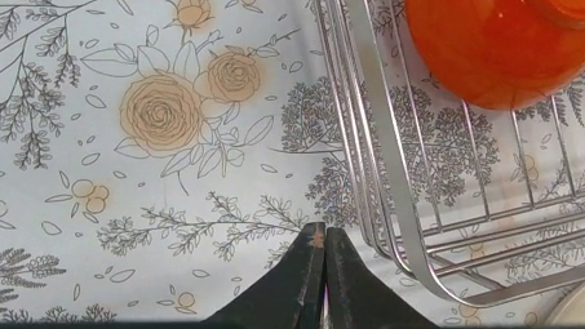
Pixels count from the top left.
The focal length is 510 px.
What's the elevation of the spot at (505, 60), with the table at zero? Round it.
It's 0.07 metres up.

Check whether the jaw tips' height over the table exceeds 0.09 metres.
Yes.

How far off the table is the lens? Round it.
The camera is at 0.26 metres.

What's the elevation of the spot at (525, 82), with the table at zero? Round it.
It's 0.06 metres up.

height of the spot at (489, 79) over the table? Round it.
Its height is 0.06 metres.

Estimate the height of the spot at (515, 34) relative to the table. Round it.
It's 0.07 metres up.

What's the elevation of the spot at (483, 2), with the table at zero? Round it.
It's 0.07 metres up.

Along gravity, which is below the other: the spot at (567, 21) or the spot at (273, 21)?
The spot at (273, 21) is lower.

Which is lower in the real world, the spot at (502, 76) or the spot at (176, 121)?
It's the spot at (176, 121).

